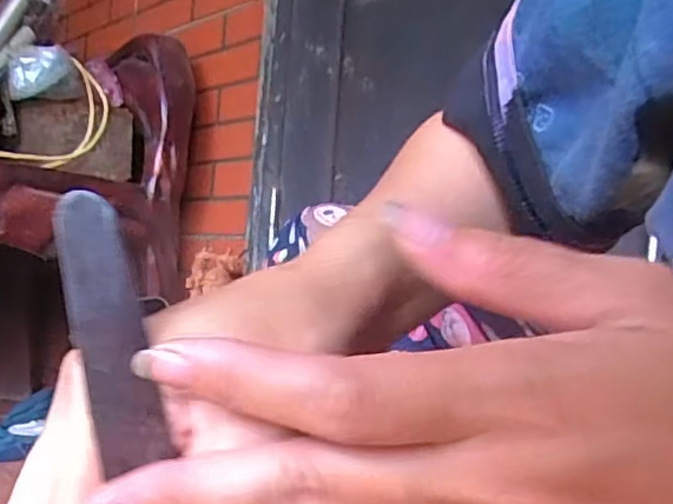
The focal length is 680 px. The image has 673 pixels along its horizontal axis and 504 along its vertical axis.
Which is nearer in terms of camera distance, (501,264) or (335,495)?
(335,495)

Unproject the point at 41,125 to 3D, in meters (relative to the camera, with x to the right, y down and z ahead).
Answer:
(-0.465, -0.202, 1.022)

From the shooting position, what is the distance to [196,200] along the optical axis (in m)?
1.217

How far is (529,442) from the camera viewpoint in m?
0.151

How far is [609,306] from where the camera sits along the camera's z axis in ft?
0.547

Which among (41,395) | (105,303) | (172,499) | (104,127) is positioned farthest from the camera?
(41,395)

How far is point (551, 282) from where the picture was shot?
0.555ft

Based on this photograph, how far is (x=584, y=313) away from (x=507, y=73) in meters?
0.159

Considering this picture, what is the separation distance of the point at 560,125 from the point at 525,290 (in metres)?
0.130

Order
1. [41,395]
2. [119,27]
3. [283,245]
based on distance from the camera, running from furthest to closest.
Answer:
[119,27] > [41,395] > [283,245]

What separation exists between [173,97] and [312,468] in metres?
1.054

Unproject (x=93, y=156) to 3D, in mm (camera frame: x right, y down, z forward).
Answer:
(-396, -158, 1066)

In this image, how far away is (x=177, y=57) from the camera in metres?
1.136

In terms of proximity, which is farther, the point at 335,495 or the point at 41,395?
the point at 41,395

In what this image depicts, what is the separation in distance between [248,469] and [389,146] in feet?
2.841

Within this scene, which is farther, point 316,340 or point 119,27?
point 119,27

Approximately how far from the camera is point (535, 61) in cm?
28.4

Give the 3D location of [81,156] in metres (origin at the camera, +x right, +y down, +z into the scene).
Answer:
(-0.397, -0.151, 1.017)

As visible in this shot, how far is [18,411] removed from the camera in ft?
3.785

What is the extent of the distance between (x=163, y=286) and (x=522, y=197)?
0.892 meters

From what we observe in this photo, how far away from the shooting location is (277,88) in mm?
1126

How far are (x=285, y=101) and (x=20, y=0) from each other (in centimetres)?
45.1

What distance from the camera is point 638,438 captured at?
0.505ft
